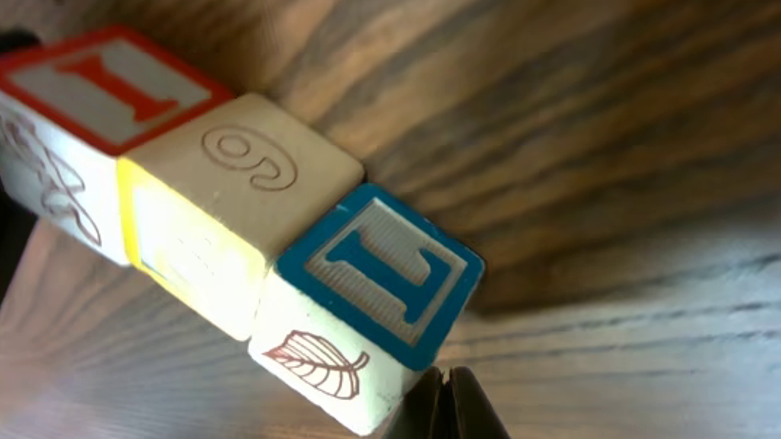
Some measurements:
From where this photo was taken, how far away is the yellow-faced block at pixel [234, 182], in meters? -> Estimated at 0.081 m.
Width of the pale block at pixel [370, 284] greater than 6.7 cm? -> no
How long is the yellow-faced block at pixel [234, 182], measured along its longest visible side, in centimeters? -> Around 4.2 cm, longest side.
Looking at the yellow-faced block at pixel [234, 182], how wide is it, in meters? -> I'd say 0.029 m.
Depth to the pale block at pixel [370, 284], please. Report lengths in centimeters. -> The pale block at pixel [370, 284] sits about 8.1 cm away.
